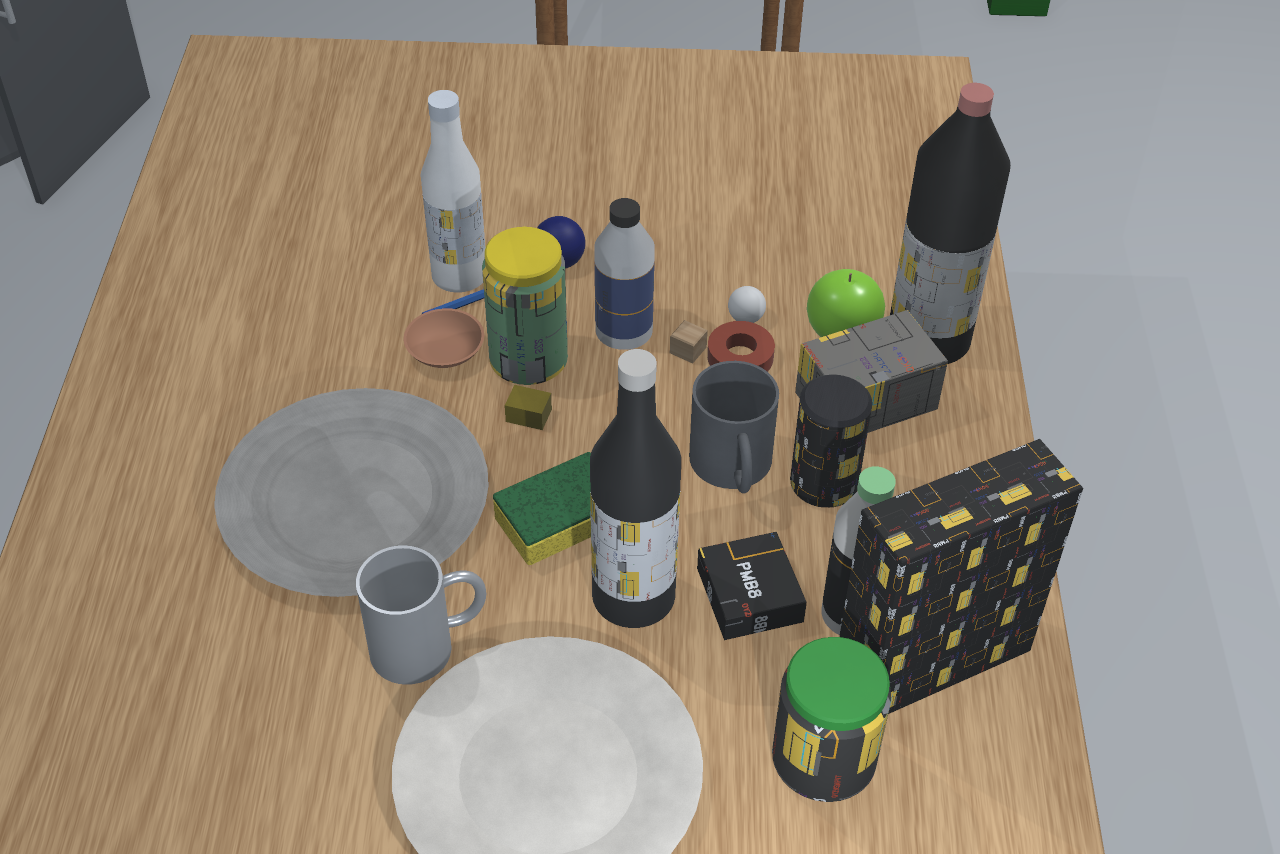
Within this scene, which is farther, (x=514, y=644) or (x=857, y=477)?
(x=857, y=477)

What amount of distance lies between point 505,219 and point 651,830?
778mm

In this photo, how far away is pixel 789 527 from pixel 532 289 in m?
0.333

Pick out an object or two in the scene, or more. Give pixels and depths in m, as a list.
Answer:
- can [830, 440]: 1.507 m
- cube [688, 341]: 1.692 m

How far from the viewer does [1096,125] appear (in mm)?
2972

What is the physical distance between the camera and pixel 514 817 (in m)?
1.355

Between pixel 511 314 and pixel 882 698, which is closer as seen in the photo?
pixel 882 698

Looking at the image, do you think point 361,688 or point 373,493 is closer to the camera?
point 361,688

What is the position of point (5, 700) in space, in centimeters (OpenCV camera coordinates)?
(-54.6, 23.5, 142.8)

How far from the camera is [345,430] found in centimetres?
163.3

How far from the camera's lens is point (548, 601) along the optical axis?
1505 millimetres

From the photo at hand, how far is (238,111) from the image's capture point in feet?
6.507

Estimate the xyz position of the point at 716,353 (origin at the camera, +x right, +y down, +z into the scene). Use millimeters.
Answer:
(78, -75, 1693)

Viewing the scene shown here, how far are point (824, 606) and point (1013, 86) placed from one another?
1.826 m

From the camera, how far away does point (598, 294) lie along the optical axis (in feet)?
5.526

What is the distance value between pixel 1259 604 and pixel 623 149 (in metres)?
1.083

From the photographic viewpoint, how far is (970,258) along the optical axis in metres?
1.605

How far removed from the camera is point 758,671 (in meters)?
1.457
